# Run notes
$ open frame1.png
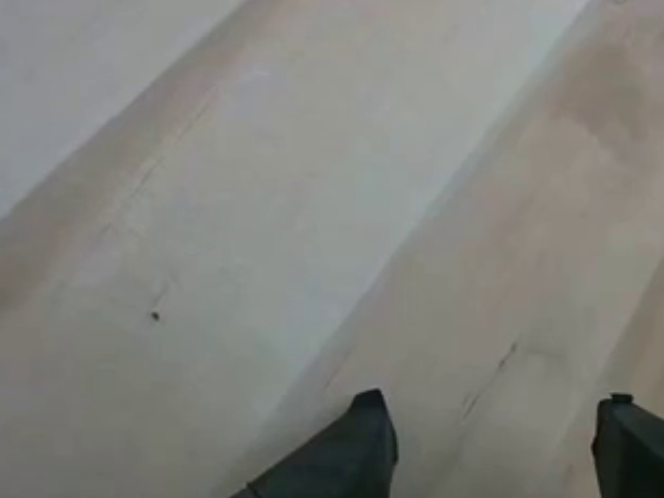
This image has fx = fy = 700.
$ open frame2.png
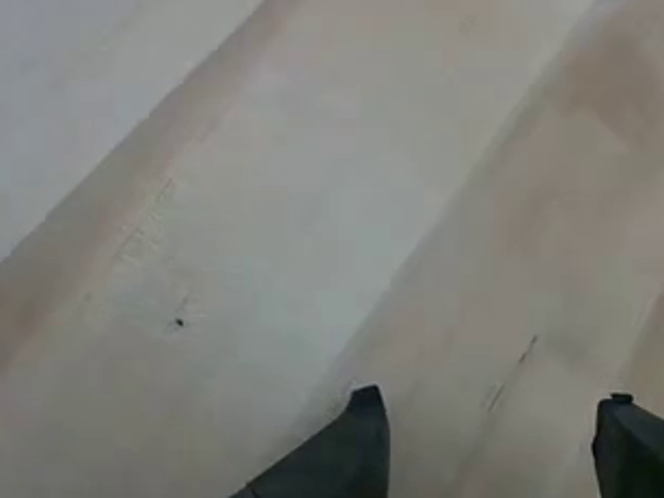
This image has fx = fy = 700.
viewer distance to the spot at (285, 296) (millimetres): 112
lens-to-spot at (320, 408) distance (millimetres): 108
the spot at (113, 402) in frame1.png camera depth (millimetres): 101
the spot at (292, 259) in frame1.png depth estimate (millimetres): 113
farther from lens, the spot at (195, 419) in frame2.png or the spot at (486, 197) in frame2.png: spot at (486, 197) in frame2.png
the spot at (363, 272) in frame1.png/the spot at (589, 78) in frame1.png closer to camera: spot at (363, 272) in frame1.png
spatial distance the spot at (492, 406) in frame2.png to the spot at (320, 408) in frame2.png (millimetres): 30
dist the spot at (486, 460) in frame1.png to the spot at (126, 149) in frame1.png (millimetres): 75
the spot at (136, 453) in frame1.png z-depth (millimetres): 100
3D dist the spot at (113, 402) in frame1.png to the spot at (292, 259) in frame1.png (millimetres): 33
